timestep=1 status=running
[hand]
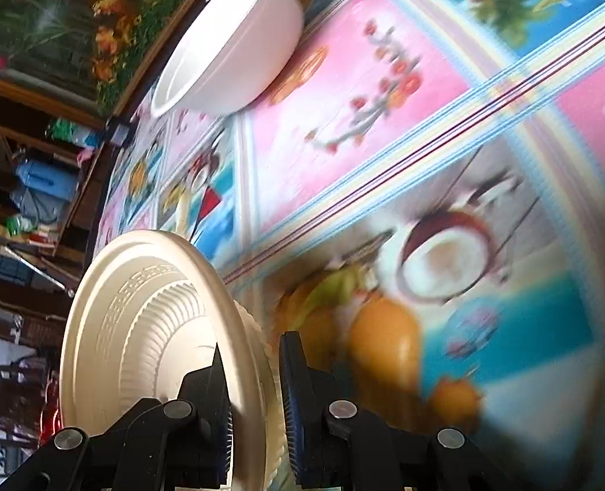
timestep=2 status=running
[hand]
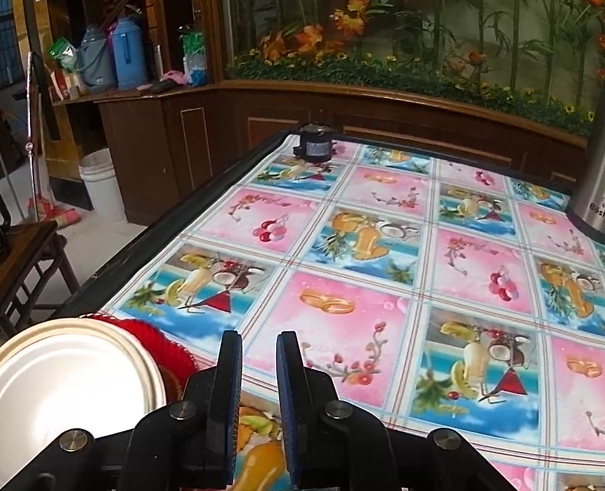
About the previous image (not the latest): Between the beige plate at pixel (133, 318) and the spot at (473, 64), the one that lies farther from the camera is the beige plate at pixel (133, 318).
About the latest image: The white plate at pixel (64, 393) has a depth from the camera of 17.7 cm.
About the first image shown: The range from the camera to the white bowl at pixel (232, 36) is 16.1 cm.
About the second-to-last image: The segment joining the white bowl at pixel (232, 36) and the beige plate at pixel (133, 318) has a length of 15.7 cm.
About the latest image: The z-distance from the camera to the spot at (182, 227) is 43.5 cm.
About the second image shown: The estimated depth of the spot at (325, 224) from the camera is 44.4 cm.
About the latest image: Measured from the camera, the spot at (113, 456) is 6.0 cm away.
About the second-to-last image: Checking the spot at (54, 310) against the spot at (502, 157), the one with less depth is the spot at (502, 157).
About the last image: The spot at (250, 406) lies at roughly 24.4 cm from the camera.
